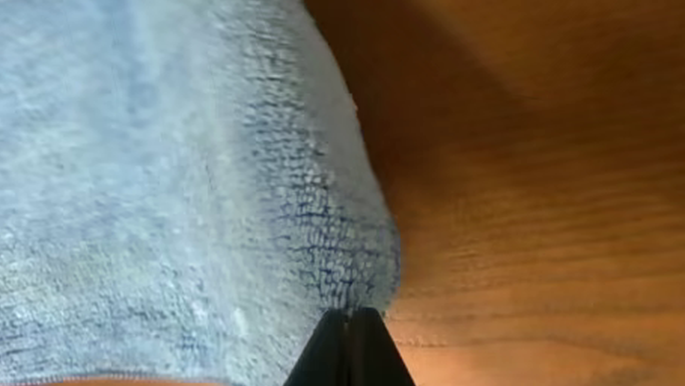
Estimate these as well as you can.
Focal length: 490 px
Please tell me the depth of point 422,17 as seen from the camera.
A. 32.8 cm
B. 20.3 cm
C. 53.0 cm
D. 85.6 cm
B.
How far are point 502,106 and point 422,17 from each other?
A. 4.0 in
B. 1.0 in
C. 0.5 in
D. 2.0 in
D.
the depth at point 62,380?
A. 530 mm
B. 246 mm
B.
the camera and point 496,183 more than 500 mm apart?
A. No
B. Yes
A.
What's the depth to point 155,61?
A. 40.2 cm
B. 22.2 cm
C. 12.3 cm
B.
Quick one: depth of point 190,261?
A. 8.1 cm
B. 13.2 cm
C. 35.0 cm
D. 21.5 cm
D.
